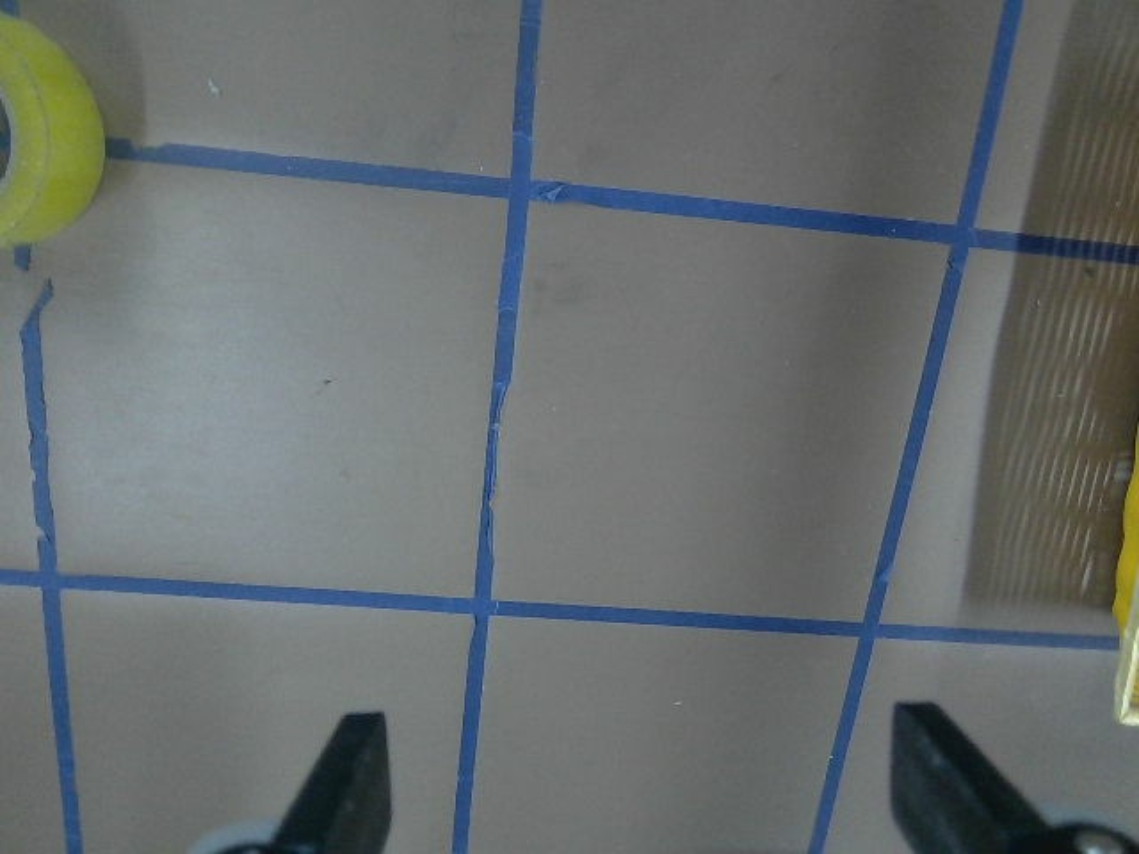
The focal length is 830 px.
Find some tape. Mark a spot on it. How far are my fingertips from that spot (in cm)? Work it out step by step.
Where the fingertips would meet: at (634, 724), depth ≈ 16.0 cm
Tape: at (54, 173), depth ≈ 37.0 cm
Forward = object depth - fingertip depth = 37.0 - 16.0 = 21.0 cm
Right of the fingertips ≈ -24.5 cm
Down from the fingertips ≈ -17.2 cm
Distance = sqrt(forward^2 + right^2 + down^2) = sqrt(21.0^2 + (-24.5)^2 + (-17.2)^2) = 36.6 cm
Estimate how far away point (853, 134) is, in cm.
42.6
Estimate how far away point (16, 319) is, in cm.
42.6
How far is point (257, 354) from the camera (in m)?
0.440
